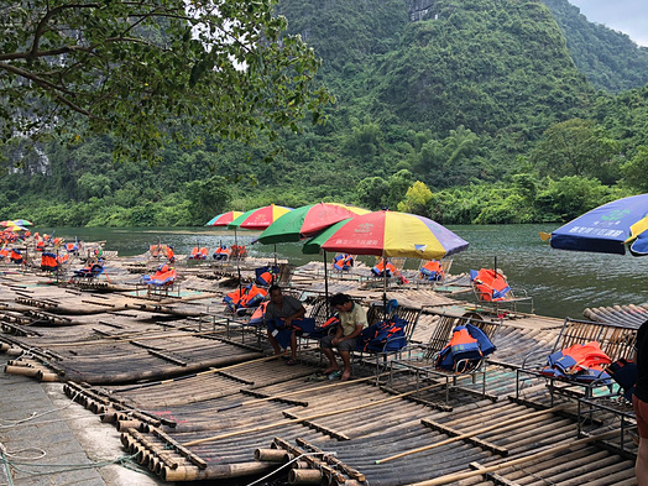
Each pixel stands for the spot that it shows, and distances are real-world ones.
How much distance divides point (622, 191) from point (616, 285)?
96.5ft

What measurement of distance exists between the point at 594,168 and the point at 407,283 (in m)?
46.2

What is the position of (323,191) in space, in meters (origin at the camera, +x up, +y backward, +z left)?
(6.53, -70.93, 0.07)

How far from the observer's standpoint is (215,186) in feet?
204

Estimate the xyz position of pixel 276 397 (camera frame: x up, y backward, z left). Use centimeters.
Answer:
(-168, -606, 52)

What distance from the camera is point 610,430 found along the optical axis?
14.9ft

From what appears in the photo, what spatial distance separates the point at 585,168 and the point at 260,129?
55.9 meters

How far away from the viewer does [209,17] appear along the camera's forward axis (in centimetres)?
693

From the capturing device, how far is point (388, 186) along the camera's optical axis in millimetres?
61010

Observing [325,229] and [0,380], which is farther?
[325,229]

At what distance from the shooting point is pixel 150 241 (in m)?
49.4

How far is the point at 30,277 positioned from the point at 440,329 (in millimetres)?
18683

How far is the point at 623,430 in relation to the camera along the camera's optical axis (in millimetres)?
4265

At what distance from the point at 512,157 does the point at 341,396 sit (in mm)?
73427

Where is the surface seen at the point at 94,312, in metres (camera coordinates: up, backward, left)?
(-1.48, -11.96, 4.87)

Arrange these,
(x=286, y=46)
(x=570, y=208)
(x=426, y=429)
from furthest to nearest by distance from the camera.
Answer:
1. (x=570, y=208)
2. (x=286, y=46)
3. (x=426, y=429)

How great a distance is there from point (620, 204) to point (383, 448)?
9.48 ft

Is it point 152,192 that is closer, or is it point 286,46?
point 286,46

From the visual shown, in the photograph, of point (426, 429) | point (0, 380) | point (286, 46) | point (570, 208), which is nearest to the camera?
point (426, 429)

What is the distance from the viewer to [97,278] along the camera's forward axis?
64.1 feet

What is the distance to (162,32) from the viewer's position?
10438mm

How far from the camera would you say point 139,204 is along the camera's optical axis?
78.6 m

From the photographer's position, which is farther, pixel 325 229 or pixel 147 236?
pixel 147 236
